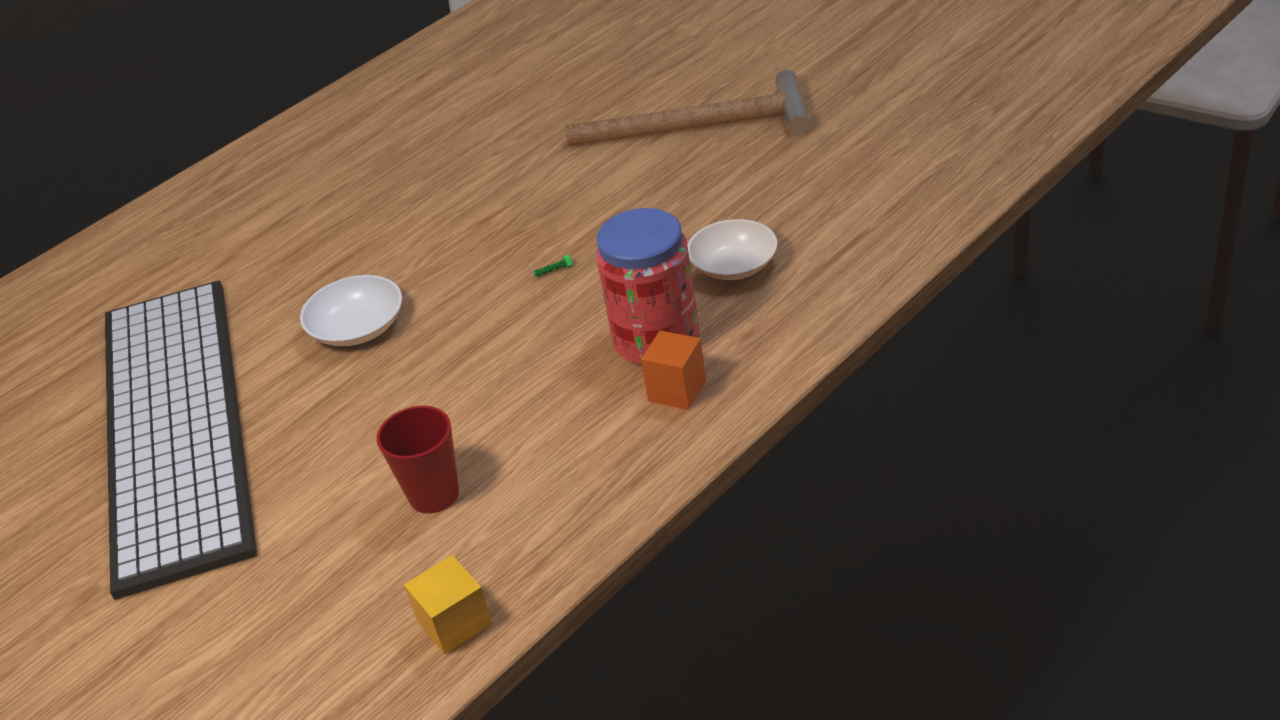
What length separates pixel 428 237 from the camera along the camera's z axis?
167.6 cm

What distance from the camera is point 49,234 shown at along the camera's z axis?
3496 mm

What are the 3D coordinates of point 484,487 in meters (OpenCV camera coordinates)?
(-0.144, 0.118, 1.357)

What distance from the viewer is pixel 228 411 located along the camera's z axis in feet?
4.82

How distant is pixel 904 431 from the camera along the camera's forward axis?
2.62 metres

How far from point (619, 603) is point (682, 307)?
108.7cm

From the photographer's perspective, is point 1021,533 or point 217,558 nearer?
point 217,558

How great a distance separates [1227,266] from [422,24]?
7.617 feet

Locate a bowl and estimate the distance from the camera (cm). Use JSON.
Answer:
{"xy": [732, 248], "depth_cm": 157.5}

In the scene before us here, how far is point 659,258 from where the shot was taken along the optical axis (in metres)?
1.37

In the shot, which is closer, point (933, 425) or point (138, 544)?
point (138, 544)

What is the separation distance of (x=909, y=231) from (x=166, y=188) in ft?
3.03

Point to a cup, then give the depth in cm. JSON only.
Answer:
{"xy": [427, 469], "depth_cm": 129.6}

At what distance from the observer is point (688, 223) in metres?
1.63

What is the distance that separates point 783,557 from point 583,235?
0.97 m

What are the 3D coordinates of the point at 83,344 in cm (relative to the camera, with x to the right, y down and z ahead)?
(-61.1, -1.7, 161.0)

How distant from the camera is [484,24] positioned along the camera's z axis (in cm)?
205.1

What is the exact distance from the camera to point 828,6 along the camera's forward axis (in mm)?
1957

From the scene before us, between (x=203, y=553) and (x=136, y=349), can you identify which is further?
(x=136, y=349)
